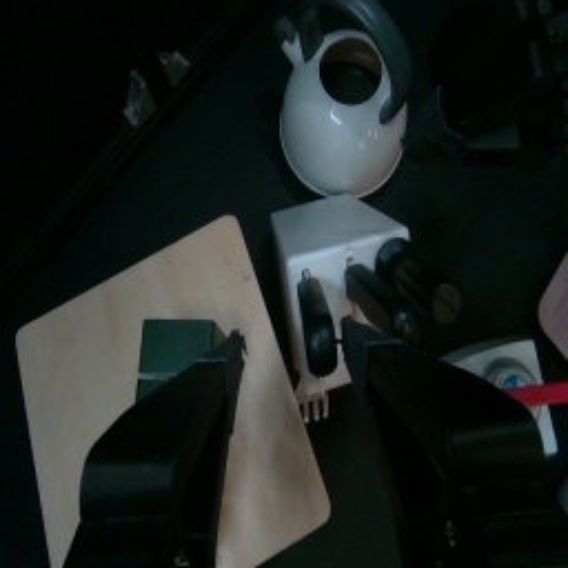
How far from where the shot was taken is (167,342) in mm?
181

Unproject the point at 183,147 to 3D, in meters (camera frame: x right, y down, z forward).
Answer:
(-0.113, -0.115, 0.383)

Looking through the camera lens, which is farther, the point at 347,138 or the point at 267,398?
the point at 347,138

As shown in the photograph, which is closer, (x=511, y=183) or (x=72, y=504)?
(x=72, y=504)

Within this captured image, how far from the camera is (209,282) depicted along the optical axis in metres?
0.23

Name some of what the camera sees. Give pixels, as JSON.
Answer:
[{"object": "white kettle", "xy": [345, 107]}, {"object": "wooden cutting board", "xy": [134, 400]}, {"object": "white knife block", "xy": [336, 240]}]

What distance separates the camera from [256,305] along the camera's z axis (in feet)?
0.73

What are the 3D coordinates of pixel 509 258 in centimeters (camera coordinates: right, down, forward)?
(22.2, -2.1, 34.1)

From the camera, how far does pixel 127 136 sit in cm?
37.0

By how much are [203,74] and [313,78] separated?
0.497 ft

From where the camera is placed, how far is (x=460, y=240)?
0.35 m

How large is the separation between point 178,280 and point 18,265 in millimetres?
238

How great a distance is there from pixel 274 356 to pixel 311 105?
184mm

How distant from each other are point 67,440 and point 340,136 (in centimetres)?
26.7

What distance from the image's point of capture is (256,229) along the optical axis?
35.9cm

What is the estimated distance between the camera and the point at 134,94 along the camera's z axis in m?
0.36

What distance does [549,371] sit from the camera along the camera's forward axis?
0.32 m
